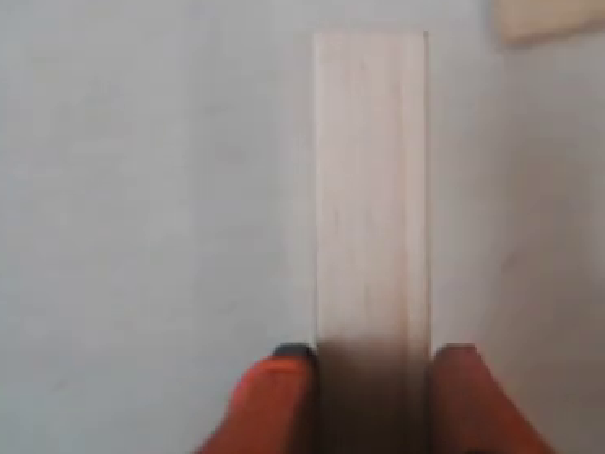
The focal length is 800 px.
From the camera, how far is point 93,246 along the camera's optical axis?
172 millimetres

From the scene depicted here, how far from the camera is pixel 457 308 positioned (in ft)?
0.60

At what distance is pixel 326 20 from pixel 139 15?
41 mm

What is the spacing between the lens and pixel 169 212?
17.5cm

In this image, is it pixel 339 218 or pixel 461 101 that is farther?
pixel 461 101

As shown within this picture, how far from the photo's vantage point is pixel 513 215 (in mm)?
185

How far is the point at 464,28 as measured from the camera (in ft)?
0.61

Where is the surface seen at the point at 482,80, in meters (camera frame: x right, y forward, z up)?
(0.042, 0.185, 0.035)

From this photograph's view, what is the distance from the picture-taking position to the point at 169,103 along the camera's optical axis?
0.576 feet

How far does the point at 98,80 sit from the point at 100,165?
1.8 centimetres

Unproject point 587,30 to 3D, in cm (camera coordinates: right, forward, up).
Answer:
(6.9, 18.7, 4.7)

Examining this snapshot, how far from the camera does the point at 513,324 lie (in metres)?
0.18

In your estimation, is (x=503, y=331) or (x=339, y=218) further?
(x=503, y=331)

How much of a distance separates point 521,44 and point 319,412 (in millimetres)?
123

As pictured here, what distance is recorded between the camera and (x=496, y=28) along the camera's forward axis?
0.19 metres

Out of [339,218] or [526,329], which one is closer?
[339,218]

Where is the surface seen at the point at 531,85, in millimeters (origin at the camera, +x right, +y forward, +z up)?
(54, 186, 34)

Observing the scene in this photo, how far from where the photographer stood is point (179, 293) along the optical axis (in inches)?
6.84

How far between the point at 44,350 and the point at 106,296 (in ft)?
0.05

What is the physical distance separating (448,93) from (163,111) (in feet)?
0.21

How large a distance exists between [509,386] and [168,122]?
97 millimetres
